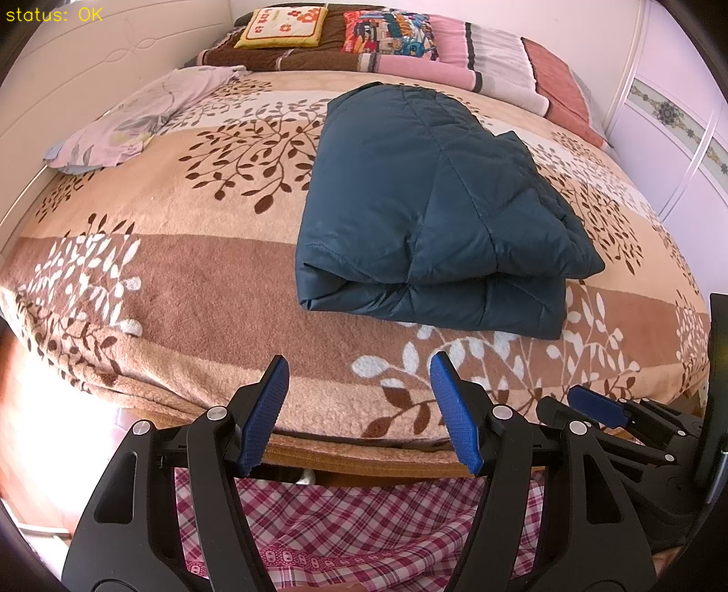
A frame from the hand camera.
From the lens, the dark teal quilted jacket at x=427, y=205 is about 7.3 inches away.
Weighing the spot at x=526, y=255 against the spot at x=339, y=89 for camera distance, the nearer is the spot at x=526, y=255.
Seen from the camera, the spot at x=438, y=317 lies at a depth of 8.7 inches.
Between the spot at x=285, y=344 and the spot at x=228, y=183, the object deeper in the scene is the spot at x=228, y=183.
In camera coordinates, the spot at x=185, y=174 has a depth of 13.8 inches.
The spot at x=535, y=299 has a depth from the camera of 9.0 inches.
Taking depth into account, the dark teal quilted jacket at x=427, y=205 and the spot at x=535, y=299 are 5.7 inches apart.
